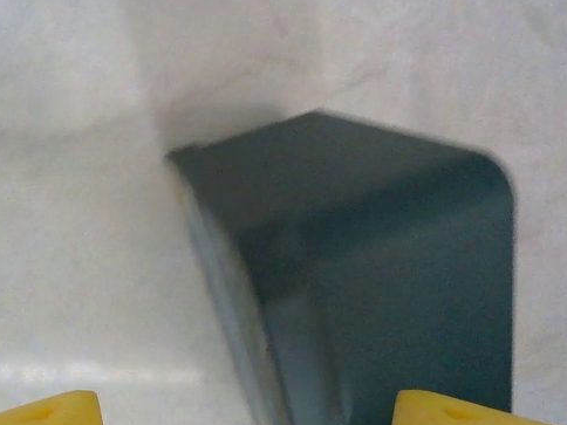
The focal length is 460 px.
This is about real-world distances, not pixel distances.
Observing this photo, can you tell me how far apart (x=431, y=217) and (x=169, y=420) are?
20.3 cm

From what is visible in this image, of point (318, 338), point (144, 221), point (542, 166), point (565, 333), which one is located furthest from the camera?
point (565, 333)

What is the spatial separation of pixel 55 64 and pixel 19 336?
121mm

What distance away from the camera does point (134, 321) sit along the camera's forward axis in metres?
0.224

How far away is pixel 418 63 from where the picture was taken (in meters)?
0.276

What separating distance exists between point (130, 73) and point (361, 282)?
0.463ft

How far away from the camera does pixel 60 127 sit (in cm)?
18.6

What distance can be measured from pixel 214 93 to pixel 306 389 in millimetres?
147

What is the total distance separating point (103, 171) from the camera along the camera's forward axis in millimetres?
200

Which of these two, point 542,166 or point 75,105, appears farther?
point 542,166

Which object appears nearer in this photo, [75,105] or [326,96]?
[75,105]

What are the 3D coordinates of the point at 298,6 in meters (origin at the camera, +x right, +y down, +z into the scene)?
(0.007, -0.099, 0.229)

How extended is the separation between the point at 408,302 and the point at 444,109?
204 mm

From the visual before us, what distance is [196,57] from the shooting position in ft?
0.687

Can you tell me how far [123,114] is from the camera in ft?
0.652

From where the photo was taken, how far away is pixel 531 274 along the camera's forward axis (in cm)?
39.5

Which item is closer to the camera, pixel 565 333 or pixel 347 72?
pixel 347 72

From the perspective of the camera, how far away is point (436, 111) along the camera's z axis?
0.293 metres

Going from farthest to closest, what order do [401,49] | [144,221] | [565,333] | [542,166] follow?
[565,333] > [542,166] > [401,49] > [144,221]

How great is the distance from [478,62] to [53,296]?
27.9cm

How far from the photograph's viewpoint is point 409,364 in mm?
131

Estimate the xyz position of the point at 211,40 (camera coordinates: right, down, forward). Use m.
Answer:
(-0.033, -0.078, 0.211)

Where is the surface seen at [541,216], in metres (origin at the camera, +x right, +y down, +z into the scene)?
(0.203, 0.003, 0.379)
